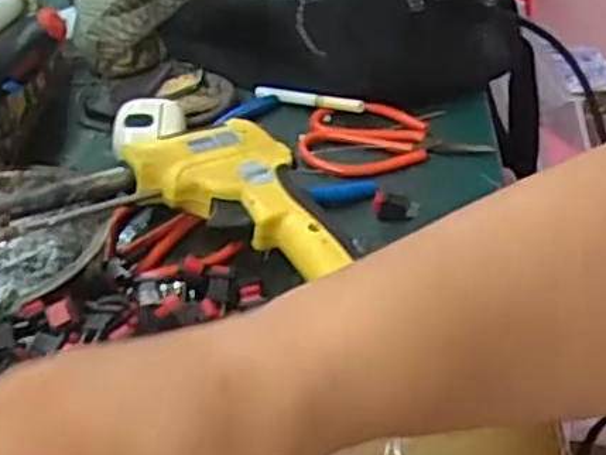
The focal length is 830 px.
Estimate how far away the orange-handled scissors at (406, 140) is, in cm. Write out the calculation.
Edges: (296, 148), (493, 148)
True span across the line of sight ≈ 12.5 cm
Span in the image = 493 − 296 = 197 px
Depth = focal length × true span / span in the image = 830 × 12.5 / 197 = 52.7 cm
